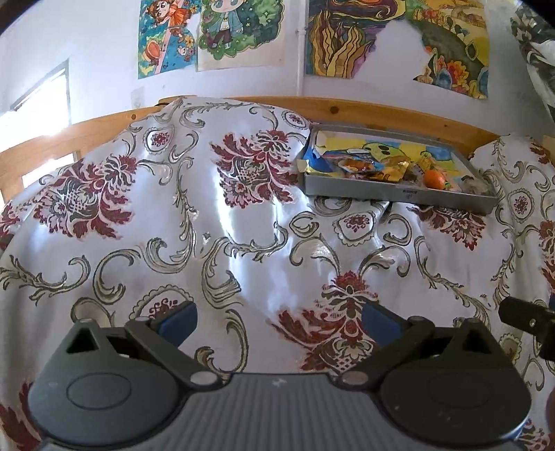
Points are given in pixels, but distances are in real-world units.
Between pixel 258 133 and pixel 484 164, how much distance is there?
47.1 centimetres

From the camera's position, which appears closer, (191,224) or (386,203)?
(191,224)

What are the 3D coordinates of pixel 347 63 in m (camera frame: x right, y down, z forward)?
(0.171, -0.452, 0.527)

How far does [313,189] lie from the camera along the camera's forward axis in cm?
39.4

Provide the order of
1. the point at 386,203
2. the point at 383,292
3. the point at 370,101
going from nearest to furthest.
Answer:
1. the point at 383,292
2. the point at 386,203
3. the point at 370,101

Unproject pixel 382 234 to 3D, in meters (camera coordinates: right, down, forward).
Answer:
(0.138, -0.008, 0.327)

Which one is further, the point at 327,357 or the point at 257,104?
the point at 257,104

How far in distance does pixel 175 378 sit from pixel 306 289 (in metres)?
0.236

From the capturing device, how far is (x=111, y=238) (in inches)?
9.92

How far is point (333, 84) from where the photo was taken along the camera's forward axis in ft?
1.862

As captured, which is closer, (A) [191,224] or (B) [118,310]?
(B) [118,310]

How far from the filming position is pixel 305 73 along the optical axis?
1.850 ft

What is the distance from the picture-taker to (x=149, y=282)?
247 millimetres

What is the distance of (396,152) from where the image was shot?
1.674 feet

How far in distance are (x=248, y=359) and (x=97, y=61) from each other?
3.690ft

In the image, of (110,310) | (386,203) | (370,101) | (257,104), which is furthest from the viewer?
(370,101)

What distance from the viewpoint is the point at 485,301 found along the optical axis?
247mm

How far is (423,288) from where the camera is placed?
0.925 ft

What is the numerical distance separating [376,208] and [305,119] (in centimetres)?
30.7

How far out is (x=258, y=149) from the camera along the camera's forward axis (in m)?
0.423

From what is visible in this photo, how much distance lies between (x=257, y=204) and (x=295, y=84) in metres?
0.433

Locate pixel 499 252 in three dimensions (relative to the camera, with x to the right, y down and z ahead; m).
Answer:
(0.331, 0.018, 0.282)

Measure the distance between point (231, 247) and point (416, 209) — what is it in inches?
11.16
